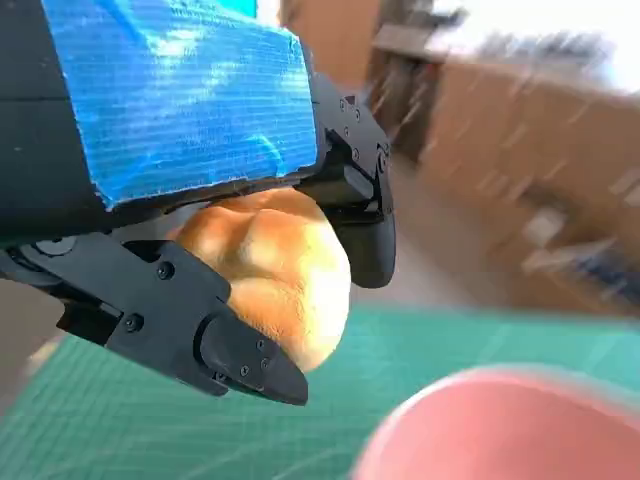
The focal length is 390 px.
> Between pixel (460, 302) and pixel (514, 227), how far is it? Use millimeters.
About 604 mm
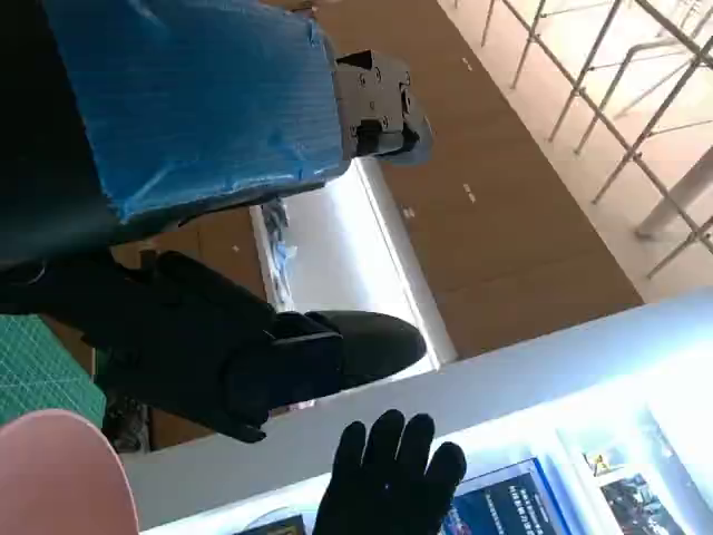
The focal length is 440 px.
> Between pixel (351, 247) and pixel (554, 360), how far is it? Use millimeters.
About 1330 mm
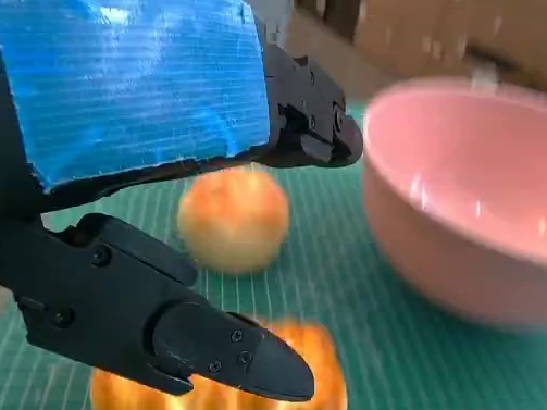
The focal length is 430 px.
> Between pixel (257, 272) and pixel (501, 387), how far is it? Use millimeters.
About 159 mm
